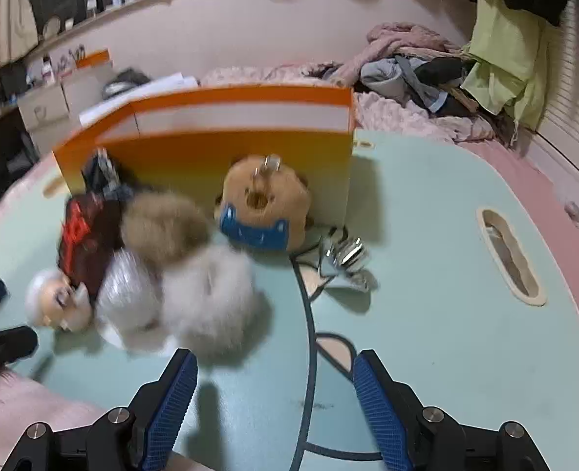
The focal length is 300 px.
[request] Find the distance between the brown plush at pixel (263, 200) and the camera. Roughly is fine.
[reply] I'd say 16 cm.
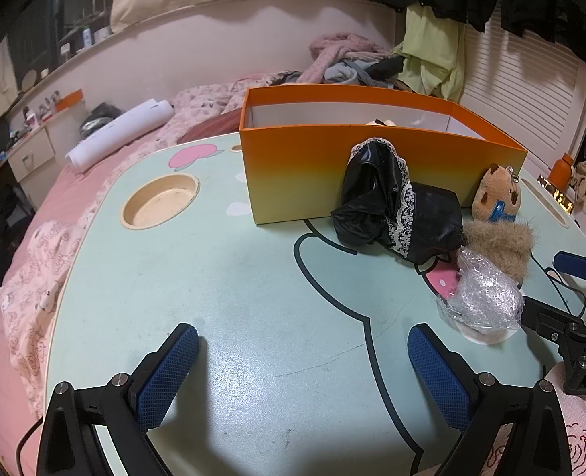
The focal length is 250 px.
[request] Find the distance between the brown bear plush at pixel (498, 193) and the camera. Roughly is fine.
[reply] I'd say 13 cm.
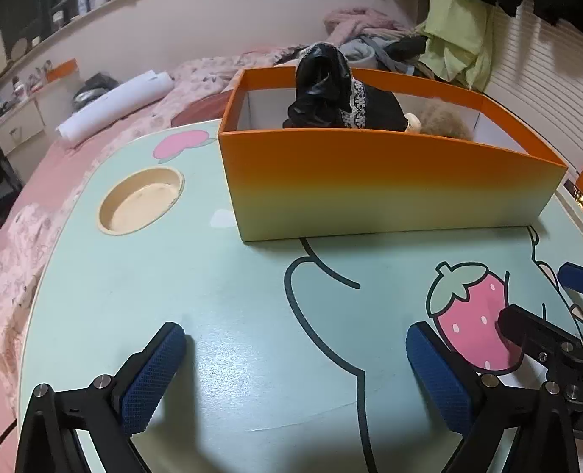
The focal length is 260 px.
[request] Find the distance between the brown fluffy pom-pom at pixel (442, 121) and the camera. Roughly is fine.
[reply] I'd say 17 cm.
